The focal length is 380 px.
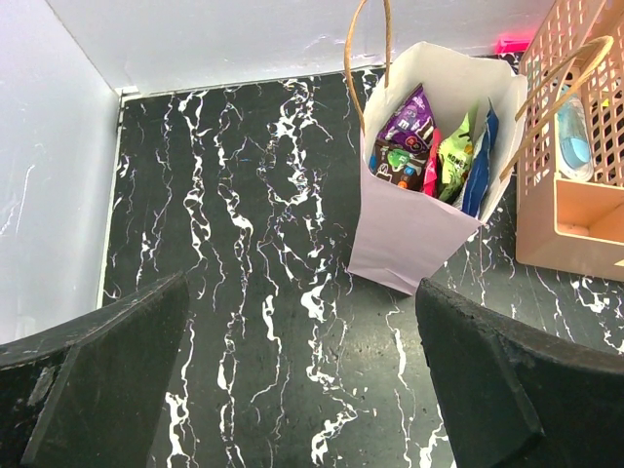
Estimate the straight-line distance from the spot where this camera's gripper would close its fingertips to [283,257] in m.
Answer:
0.321

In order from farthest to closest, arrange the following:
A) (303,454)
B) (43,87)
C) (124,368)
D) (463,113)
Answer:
(43,87)
(303,454)
(463,113)
(124,368)

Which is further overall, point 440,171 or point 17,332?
point 17,332

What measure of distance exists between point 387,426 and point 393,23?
519 millimetres

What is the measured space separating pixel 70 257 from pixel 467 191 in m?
0.446

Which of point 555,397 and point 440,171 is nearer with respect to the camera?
point 555,397

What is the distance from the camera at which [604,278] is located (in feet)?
1.410

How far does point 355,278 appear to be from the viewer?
0.453 metres

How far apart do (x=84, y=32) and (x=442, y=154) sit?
497 mm

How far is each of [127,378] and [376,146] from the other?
0.323 metres

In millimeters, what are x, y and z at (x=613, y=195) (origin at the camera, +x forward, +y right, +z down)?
(387, 316, -42)

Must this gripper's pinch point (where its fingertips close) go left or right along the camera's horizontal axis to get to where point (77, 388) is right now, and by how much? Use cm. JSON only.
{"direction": "left", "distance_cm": 4.5}

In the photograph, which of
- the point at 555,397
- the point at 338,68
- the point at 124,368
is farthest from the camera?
the point at 338,68

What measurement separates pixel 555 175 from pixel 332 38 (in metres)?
0.351

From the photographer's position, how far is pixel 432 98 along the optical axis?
1.184 feet

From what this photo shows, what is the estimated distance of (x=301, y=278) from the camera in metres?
0.457

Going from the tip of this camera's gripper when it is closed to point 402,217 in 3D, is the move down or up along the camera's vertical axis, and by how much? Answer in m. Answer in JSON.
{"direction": "up", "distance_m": 0.033}

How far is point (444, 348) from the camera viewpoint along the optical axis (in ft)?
0.385

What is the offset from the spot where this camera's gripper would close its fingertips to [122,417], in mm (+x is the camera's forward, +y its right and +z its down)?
(-52, -45, 28)

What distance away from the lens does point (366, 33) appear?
0.548 m

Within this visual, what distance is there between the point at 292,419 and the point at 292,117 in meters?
0.395

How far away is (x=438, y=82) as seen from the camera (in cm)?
34.2

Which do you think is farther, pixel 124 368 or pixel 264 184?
pixel 264 184

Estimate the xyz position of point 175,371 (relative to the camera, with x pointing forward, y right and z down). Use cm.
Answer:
(42.6, -14.5, 15.2)

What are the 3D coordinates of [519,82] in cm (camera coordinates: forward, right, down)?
(29.7, 16.8, -12.1)

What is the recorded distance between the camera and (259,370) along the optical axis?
16.57 inches

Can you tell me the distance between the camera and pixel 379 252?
37.3 centimetres
